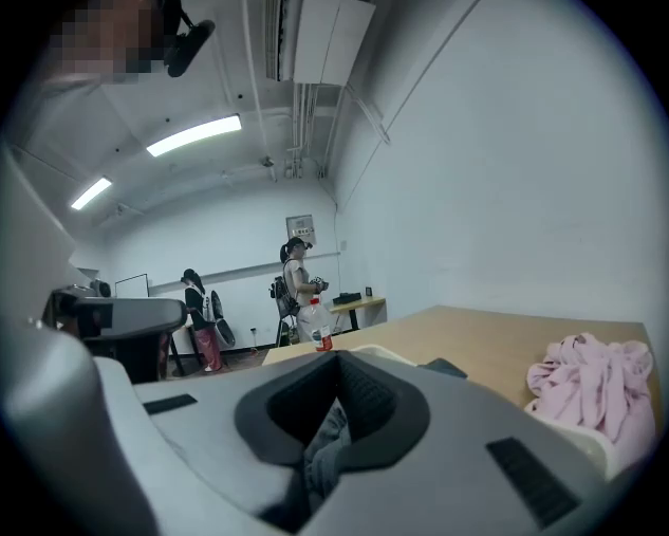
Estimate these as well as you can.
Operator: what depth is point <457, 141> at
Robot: 573 mm from the camera.
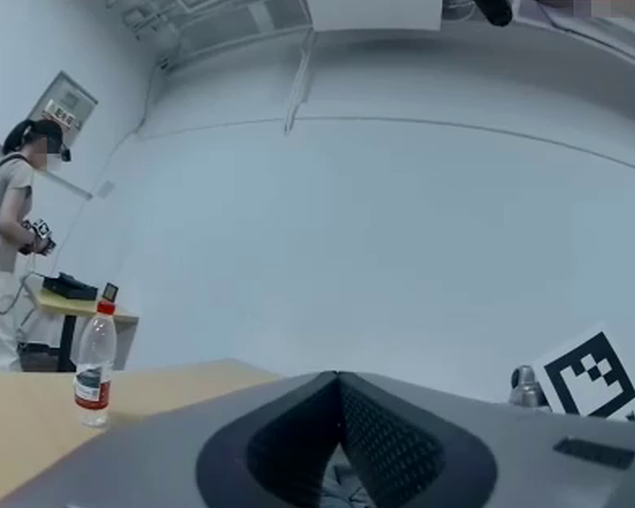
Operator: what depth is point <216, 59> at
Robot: 1966 mm from the camera.
